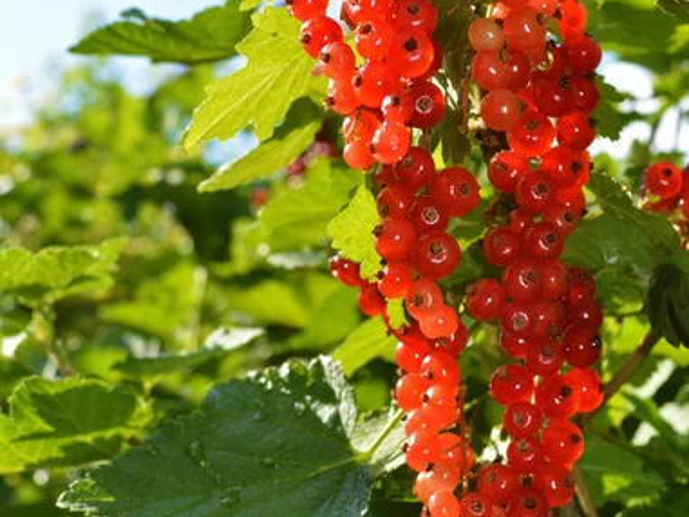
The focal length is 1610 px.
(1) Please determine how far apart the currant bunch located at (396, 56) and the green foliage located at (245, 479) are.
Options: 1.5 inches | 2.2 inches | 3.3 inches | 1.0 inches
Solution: 3.3 inches
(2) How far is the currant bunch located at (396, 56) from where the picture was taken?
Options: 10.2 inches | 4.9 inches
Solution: 10.2 inches
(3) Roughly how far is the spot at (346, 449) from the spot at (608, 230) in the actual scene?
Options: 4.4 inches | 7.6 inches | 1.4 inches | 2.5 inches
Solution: 2.5 inches
